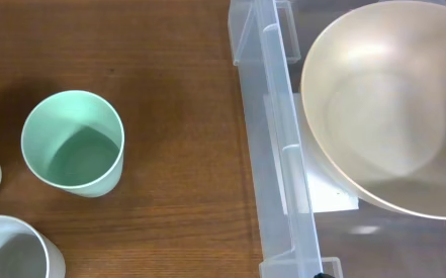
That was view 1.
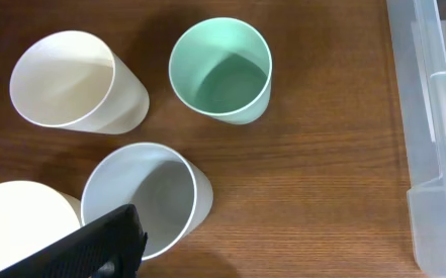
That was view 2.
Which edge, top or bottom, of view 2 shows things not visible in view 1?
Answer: bottom
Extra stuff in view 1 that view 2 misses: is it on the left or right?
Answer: right
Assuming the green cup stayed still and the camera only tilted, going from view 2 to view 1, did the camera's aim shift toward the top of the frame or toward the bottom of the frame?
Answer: toward the top of the frame
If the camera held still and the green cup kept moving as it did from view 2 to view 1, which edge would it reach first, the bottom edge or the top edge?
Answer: the bottom edge
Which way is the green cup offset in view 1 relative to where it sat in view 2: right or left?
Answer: left
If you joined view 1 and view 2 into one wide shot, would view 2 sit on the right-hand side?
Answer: no
